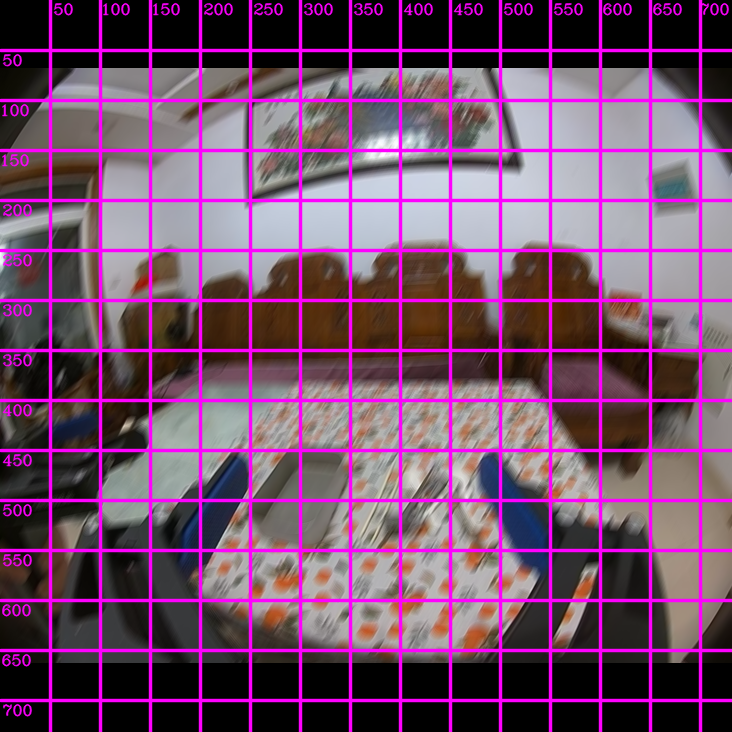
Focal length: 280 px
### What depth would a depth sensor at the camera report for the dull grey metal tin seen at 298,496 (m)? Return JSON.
{"answer_m": 0.5}

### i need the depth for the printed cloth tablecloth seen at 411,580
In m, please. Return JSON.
{"answer_m": 0.3}

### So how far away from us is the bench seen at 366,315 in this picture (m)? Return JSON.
{"answer_m": 1.6}

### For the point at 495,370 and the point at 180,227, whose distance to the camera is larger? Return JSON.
{"answer": "point at 180,227"}

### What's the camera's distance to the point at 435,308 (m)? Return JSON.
{"answer_m": 1.5}

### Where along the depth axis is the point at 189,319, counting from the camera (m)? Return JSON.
{"answer_m": 2.0}

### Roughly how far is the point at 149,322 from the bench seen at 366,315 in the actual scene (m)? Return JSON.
{"answer_m": 1.6}

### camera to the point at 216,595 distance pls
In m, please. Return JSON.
{"answer_m": 0.3}

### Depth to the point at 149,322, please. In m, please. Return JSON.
{"answer_m": 1.6}

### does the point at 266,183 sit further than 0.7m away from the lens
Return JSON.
{"answer": true}

